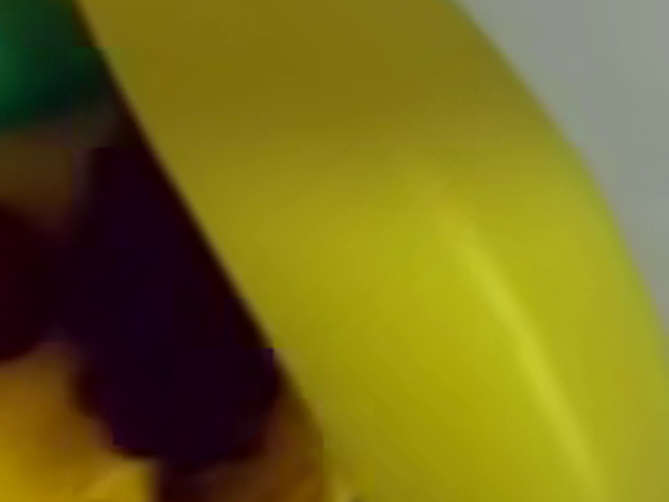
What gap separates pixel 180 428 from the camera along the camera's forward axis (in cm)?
33.6

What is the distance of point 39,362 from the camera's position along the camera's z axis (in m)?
0.357

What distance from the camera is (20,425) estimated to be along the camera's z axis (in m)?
0.352

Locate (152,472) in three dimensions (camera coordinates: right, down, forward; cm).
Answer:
(-5.4, 6.5, 35.0)

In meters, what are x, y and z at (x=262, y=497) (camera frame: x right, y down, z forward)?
(-0.021, 0.069, 0.335)

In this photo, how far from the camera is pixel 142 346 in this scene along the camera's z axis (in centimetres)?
33.5

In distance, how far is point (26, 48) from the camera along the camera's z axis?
31.2 centimetres

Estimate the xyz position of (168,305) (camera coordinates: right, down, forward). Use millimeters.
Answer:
(-46, 15, 331)

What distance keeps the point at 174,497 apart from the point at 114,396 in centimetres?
3.5

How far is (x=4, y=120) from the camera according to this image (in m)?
0.322

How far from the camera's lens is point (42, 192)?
13.55 inches

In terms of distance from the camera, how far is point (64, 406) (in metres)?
0.357

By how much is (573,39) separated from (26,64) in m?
0.166

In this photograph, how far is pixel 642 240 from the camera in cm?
37.4
